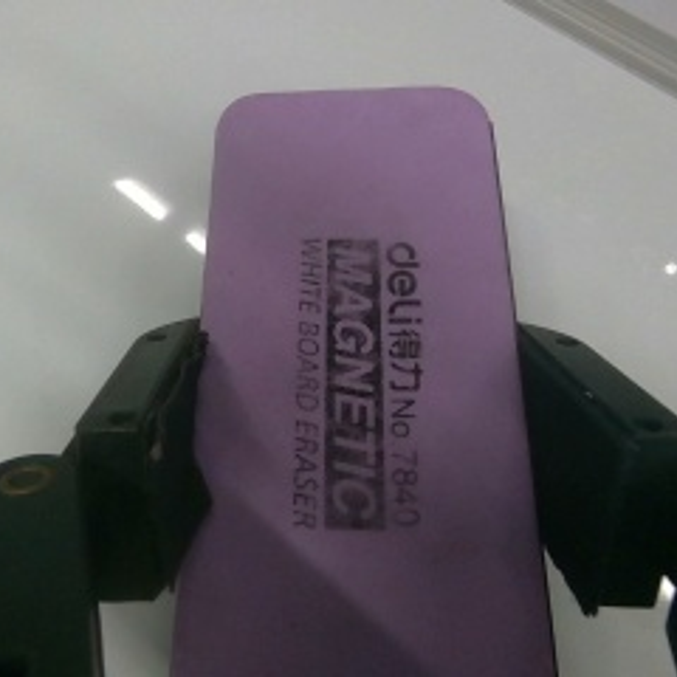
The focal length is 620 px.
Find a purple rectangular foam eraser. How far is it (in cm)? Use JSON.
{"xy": [362, 571], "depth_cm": 7.5}
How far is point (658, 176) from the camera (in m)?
0.150
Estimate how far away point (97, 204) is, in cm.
13.7
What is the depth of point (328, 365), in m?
0.084
